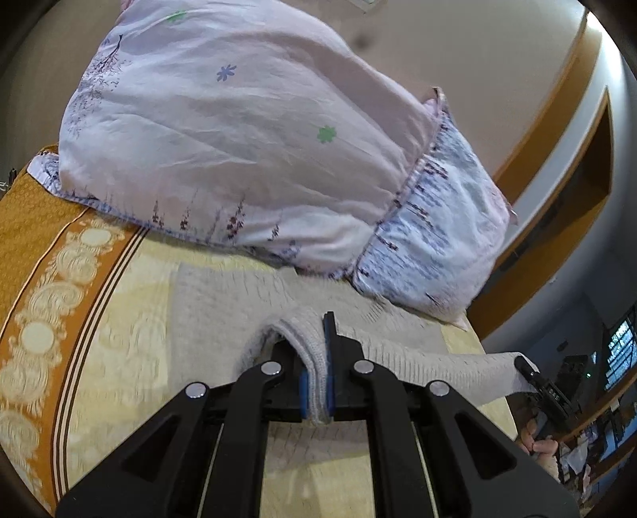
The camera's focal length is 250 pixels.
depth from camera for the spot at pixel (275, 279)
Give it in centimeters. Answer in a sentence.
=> The depth of the spot at pixel (275, 279) is 32.4 cm.
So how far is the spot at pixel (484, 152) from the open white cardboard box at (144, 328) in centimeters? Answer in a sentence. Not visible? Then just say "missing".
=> missing
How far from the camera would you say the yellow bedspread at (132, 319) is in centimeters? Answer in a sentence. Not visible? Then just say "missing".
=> Along the camera's viewing axis, the yellow bedspread at (132, 319) is 18.0 cm out.
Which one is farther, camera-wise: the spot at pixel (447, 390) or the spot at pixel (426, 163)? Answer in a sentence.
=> In this photo, of the spot at pixel (447, 390) and the spot at pixel (426, 163), the more distant one is the spot at pixel (426, 163).
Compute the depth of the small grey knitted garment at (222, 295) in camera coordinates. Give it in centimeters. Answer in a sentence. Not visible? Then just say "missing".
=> The small grey knitted garment at (222, 295) has a depth from the camera of 25.5 cm.
